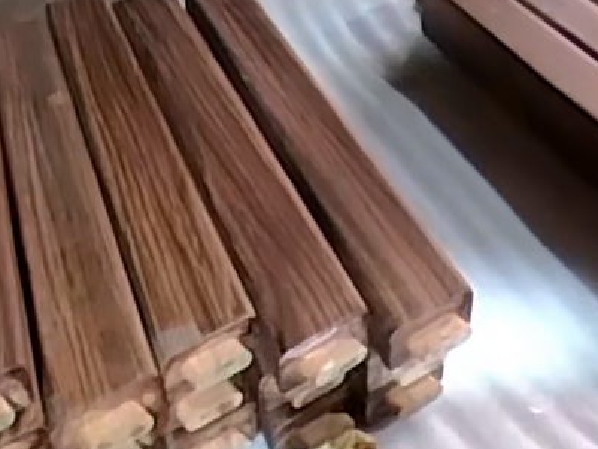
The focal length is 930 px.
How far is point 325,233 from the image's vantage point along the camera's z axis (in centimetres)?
77.3

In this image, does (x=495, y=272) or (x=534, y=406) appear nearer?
(x=534, y=406)

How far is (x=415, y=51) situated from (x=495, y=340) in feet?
1.913

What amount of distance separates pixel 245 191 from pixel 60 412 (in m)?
0.279

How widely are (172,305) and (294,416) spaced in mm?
128

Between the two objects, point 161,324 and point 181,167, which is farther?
point 181,167

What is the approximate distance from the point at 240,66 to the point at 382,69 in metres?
0.272

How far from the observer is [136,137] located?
908mm

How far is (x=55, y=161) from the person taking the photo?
877 millimetres

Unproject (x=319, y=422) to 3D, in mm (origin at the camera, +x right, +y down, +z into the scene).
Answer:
(16, 154, 724)

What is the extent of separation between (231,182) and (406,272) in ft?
0.648

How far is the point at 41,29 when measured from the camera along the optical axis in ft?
3.748

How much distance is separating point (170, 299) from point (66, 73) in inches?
17.19

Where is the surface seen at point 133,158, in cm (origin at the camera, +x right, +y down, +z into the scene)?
(-15.7, -6.2, 87.8)

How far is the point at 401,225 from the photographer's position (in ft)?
2.564

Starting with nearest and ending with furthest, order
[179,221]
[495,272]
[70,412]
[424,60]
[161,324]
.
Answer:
[70,412]
[161,324]
[179,221]
[495,272]
[424,60]

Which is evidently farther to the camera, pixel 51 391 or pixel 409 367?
pixel 409 367

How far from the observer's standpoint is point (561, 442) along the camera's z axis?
71.2cm

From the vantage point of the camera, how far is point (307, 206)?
0.799 m

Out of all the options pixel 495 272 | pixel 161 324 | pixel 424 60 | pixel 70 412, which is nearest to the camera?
pixel 70 412

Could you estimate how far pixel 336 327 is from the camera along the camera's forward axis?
68.3cm

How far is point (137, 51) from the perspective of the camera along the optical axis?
1080mm

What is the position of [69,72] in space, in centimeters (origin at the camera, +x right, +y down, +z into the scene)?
(-26.0, -17.2, 104.4)
